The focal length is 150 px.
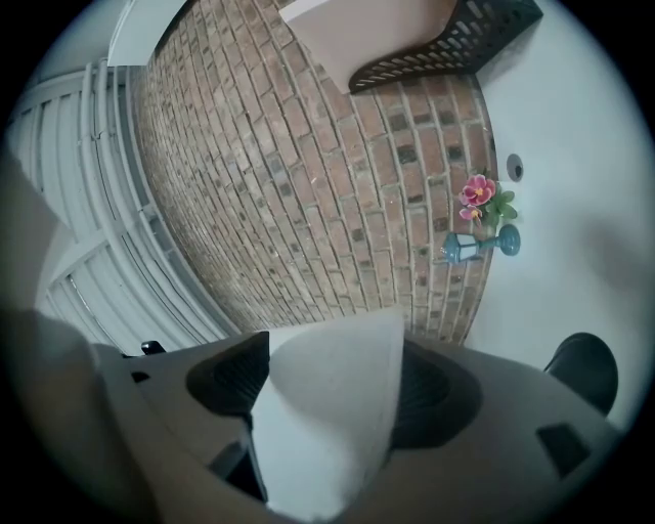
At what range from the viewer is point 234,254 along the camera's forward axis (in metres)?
0.711

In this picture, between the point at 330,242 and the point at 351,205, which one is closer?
the point at 351,205

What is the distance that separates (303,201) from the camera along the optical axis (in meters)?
0.448

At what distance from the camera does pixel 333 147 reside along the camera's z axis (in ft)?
1.119

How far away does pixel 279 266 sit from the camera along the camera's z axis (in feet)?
2.099

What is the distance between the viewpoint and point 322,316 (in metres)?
0.734

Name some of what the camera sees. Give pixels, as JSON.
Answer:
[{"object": "shade", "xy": [322, 419]}]

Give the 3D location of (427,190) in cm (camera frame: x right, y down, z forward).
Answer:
(24.7, -17.1, 32.3)

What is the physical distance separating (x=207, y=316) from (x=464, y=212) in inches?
64.93

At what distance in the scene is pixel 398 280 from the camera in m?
0.487

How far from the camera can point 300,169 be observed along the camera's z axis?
39.7 centimetres

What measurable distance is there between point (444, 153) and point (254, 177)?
0.548 meters

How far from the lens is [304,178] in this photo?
1.341 feet

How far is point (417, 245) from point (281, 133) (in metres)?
0.496

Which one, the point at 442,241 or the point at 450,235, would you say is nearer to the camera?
the point at 450,235

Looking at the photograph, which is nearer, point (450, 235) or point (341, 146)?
point (450, 235)

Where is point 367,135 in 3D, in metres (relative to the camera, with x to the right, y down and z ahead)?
(0.097, -0.295, 0.301)

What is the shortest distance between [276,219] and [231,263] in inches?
17.78
